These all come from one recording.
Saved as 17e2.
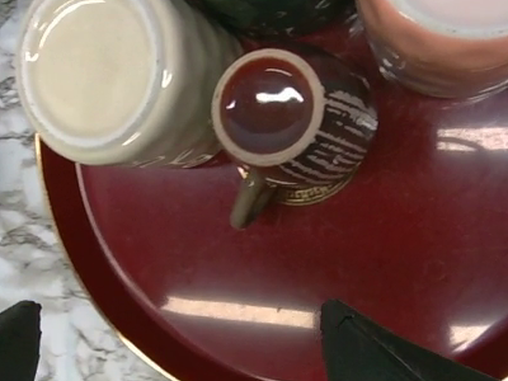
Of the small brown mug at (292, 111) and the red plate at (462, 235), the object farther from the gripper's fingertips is the red plate.
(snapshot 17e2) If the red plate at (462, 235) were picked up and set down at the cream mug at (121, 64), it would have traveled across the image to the left.
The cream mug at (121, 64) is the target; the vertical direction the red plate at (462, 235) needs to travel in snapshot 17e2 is up.
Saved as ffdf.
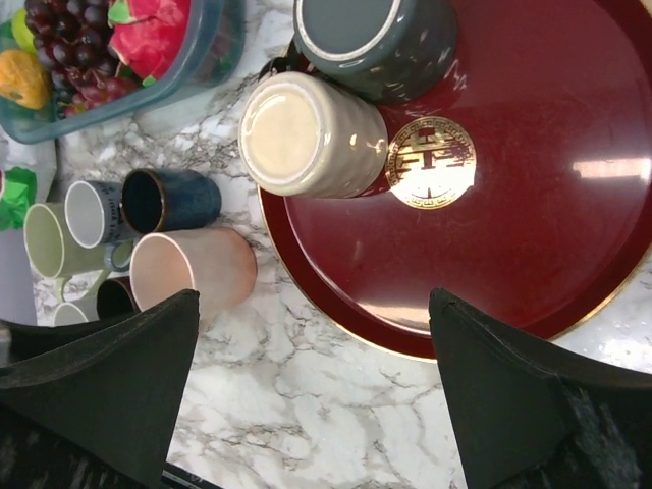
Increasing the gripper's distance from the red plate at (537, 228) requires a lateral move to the left.
